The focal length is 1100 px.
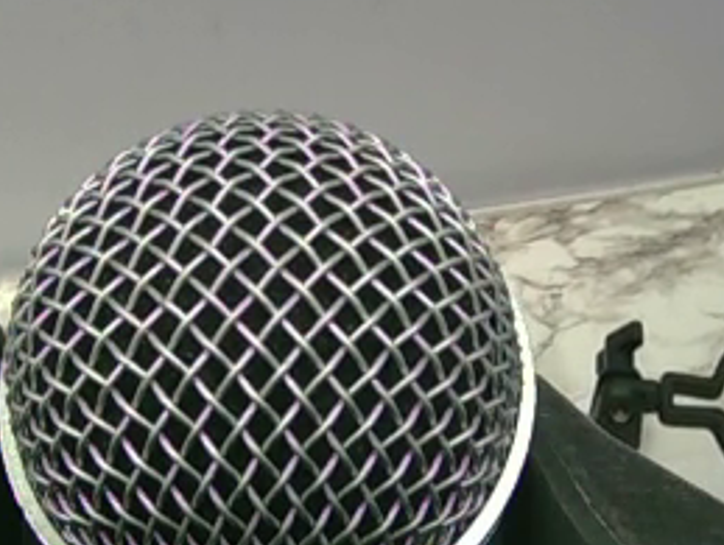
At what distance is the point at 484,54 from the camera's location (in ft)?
2.145

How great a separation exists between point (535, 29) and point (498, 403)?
571 mm

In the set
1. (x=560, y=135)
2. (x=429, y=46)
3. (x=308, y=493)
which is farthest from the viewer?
(x=560, y=135)

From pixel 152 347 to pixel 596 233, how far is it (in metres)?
0.649

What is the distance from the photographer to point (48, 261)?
101 mm

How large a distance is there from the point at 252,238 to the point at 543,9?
57.3 cm

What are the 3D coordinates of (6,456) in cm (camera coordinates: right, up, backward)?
(-3.4, -1.8, -10.4)

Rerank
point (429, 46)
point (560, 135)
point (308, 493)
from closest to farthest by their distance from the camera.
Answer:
point (308, 493) < point (429, 46) < point (560, 135)

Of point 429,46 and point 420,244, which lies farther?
point 429,46

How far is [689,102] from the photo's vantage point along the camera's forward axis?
2.326ft

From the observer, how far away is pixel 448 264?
0.100 meters

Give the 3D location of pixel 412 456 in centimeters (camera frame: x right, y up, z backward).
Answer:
(0.4, -1.6, -9.5)

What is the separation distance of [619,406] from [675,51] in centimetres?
34.0

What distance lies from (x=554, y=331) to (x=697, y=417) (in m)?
0.264

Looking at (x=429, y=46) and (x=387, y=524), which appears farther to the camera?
(x=429, y=46)

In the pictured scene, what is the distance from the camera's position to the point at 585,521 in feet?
0.290

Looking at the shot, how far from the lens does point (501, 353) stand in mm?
105

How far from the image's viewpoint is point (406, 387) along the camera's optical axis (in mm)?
95

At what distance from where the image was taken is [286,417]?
0.091 meters

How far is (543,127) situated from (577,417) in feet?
1.997

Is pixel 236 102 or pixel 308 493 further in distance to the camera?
pixel 236 102

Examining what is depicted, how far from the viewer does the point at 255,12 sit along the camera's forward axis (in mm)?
605

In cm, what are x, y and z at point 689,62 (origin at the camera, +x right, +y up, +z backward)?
(20.3, 13.1, -68.4)
